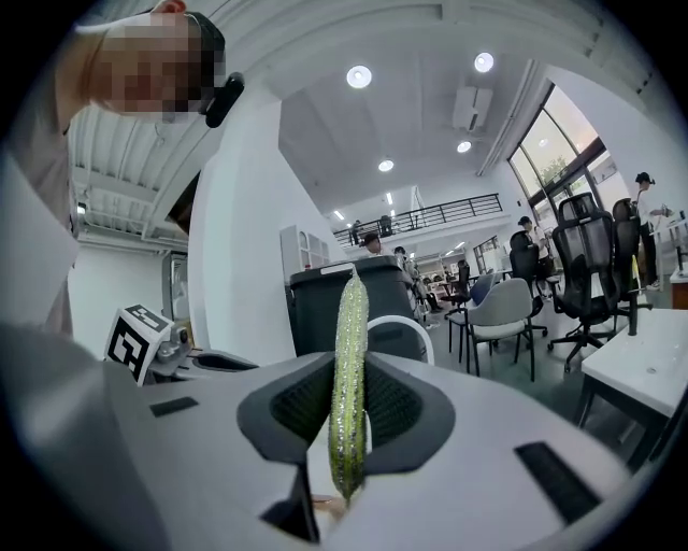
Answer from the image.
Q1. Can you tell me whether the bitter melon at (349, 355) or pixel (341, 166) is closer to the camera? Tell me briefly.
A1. The bitter melon at (349, 355) is closer.

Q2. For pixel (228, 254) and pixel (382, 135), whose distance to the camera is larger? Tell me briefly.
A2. The more distant is pixel (382, 135).

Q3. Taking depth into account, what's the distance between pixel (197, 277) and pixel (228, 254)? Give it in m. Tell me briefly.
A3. Looks like 0.98 m.

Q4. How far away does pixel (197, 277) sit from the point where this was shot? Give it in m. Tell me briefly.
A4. The camera is 1.00 m from pixel (197, 277).

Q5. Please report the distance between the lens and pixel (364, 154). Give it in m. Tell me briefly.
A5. Pixel (364, 154) sits about 4.78 m away.

